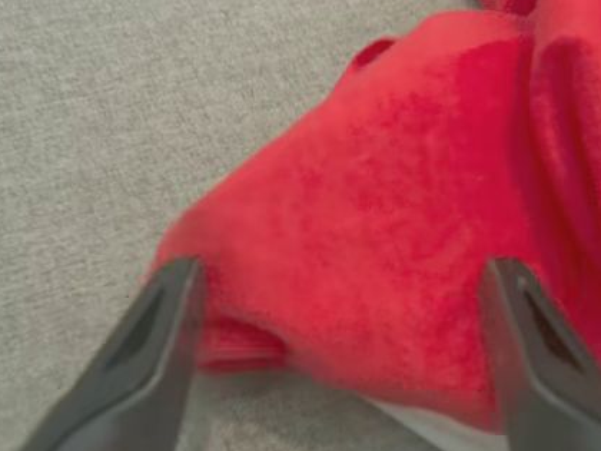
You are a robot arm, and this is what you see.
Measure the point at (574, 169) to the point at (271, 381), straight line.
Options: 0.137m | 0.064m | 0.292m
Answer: 0.064m
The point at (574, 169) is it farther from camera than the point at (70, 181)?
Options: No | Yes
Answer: No
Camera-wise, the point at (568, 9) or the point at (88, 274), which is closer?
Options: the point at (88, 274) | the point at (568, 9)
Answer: the point at (568, 9)
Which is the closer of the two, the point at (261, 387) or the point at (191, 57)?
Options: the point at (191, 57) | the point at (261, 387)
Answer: the point at (261, 387)
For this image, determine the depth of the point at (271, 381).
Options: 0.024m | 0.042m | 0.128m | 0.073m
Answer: 0.128m
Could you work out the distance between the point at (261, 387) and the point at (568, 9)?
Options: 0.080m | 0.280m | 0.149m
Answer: 0.080m
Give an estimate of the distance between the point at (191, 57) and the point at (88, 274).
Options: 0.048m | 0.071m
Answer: 0.071m
